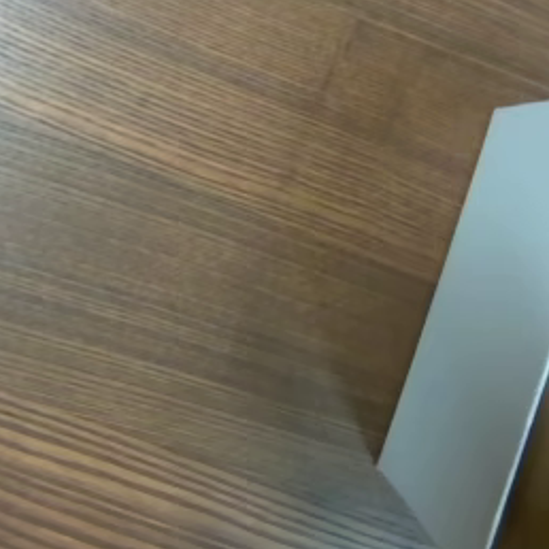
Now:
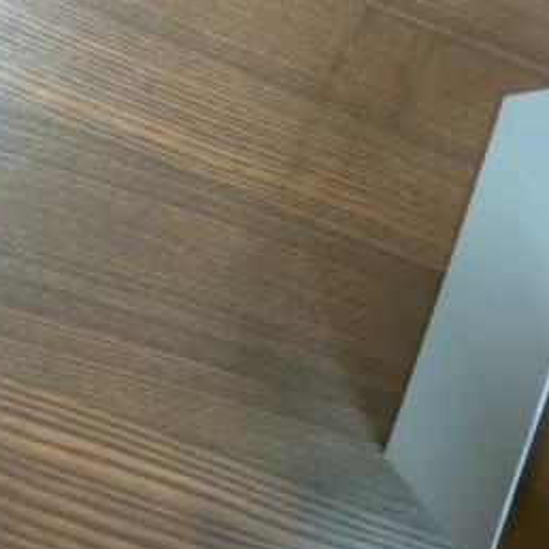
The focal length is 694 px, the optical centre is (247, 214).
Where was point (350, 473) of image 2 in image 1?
[342, 484]
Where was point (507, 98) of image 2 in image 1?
[497, 111]
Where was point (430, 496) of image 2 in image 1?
[423, 508]
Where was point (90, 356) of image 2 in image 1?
[83, 368]
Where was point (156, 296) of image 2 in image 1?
[149, 308]
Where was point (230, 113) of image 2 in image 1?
[223, 126]
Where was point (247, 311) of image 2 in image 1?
[240, 323]
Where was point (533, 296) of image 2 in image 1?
[522, 308]
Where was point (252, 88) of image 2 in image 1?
[244, 101]
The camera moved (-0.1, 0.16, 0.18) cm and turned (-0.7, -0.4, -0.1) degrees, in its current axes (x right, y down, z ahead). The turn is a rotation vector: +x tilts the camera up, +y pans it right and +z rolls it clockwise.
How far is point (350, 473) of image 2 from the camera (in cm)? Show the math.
Match in image 1: (342, 484)
Lens distortion: small
Without the rotation = (342, 484) rotated by (0.7, 0.4, 0.1) degrees = (346, 475)
Disparity in x = 346 − 350 = -4 px, too small to triangulate
Depth by eye ≈ 33.5 cm
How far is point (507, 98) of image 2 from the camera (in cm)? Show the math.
Match in image 1: (497, 111)
Lens distortion: small
Without the rotation = (497, 111) rotated by (0.7, 0.4, 0.1) degrees = (503, 102)
Disparity in x = 503 − 507 = -4 px, too small to triangulate
Depth by eye ≈ 32.9 cm
